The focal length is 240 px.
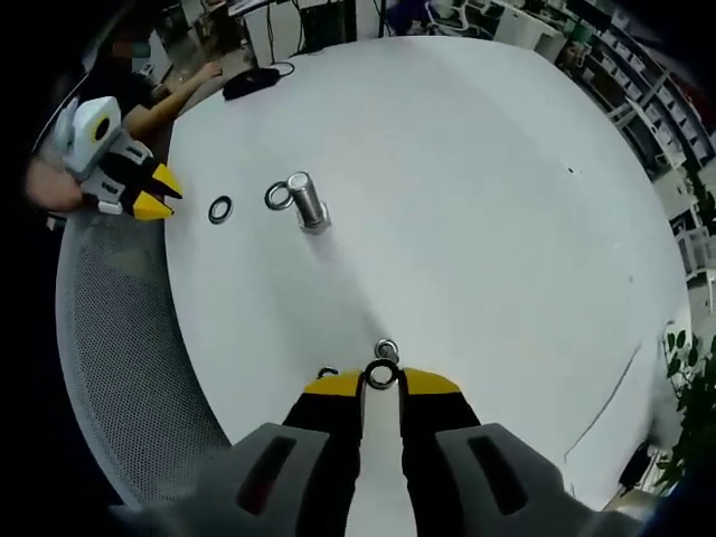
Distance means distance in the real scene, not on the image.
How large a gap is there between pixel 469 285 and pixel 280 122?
0.318 meters

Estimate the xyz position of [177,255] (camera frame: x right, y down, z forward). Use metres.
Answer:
(-0.240, -0.012, 0.216)

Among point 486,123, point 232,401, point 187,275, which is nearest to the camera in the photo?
point 232,401

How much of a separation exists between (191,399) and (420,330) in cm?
27.4

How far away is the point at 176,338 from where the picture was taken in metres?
0.205

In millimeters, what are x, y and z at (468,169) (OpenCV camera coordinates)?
(114, -115, 249)

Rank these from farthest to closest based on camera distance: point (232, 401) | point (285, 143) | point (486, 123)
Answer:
point (486, 123) → point (285, 143) → point (232, 401)

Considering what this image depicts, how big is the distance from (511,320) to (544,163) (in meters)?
0.248

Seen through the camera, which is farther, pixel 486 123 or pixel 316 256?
pixel 486 123

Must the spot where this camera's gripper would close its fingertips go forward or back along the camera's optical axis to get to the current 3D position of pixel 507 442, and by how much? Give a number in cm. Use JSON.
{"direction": "back", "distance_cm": 8.4}

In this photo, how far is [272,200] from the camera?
9.17 inches

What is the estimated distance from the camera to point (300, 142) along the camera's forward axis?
0.256 metres

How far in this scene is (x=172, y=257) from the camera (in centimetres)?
21.5

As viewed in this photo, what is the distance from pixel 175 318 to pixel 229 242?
12.8 cm

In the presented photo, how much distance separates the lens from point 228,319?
0.654 feet

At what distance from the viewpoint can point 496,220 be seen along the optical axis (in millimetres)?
232

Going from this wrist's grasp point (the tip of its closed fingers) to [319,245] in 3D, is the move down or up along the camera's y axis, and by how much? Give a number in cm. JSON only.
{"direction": "up", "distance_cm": 7.5}

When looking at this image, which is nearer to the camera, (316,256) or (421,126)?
(316,256)

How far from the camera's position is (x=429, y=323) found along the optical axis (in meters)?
0.203

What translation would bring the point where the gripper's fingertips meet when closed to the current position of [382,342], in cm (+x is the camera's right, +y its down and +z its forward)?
(-0.3, 1.2, 7.0)

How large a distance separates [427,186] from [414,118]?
0.388ft

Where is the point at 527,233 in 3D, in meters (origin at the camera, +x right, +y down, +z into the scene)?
(0.180, -0.038, 0.229)

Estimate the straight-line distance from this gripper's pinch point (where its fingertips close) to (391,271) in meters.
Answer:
0.101

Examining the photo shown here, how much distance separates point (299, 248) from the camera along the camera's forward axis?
0.720 feet

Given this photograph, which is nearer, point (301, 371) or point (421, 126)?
point (301, 371)

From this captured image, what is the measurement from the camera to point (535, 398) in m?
0.181

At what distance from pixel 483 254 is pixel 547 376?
16.2 cm
